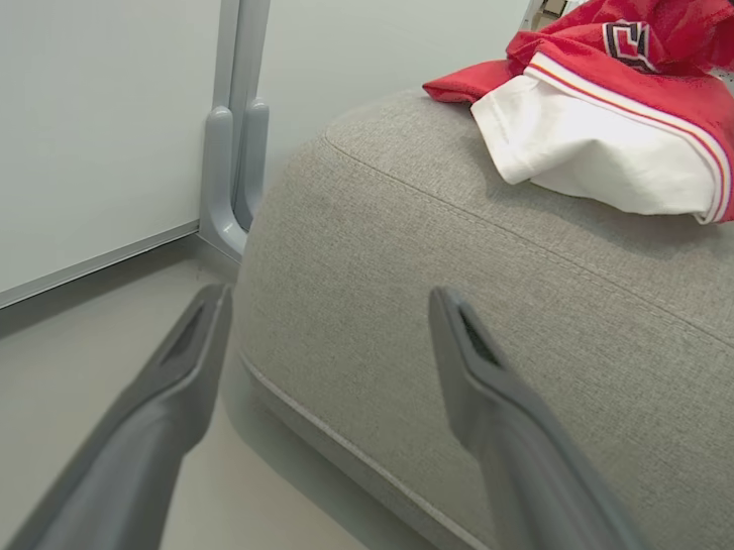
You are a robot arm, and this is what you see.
[request] Need to know how much deeper the point at 189,276 is than the point at 672,356. (in millimetres) Leave out the unit.
[reply] 397
[request] Could you check which is nearer to the camera, the point at 41,537 or the point at 159,301?
[reply] point at 41,537
[request] The point at 263,79 closer than 300 mm to the lens? Yes or no?
[reply] No.
[request] Judging from the image, how far is the point at 263,79 from the point at 159,301? (in millimetres) Leave out the unit.
[reply] 319
[request] what depth is the point at 630,8 at
(in millimetres) Leave out the unit.
[reply] 344
